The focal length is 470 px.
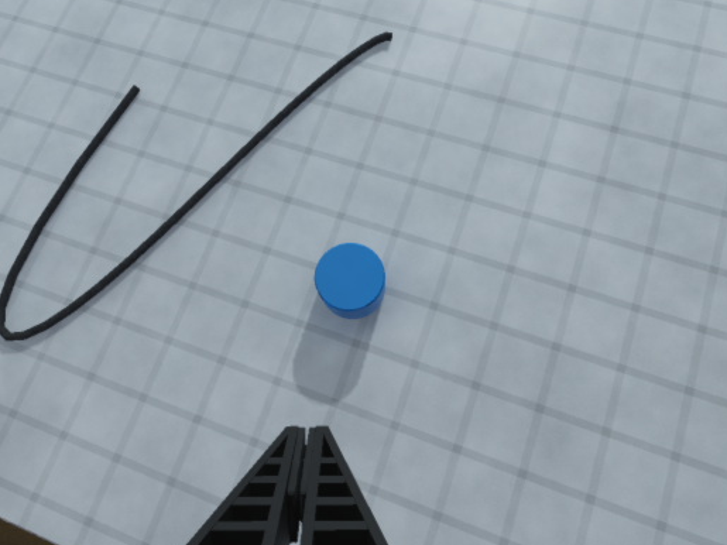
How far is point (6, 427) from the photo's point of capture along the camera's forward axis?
1.049ft

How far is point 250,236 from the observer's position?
34.8 centimetres

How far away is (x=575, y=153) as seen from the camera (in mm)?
352

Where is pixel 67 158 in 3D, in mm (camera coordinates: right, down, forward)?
(-237, -90, 373)

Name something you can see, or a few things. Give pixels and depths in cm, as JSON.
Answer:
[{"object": "cylinder", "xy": [350, 280], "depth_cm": 30.3}]

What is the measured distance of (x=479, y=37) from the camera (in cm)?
38.3

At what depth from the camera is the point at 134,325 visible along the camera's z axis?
0.334m

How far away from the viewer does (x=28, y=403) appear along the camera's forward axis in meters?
0.323

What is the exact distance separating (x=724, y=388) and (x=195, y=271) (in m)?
0.360

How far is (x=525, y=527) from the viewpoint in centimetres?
28.9

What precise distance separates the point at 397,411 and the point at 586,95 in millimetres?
272

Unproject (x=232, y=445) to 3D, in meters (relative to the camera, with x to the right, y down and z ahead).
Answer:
(-0.088, 0.115, 0.310)

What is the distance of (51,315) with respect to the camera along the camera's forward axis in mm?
339

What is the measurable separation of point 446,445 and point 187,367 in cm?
18.3
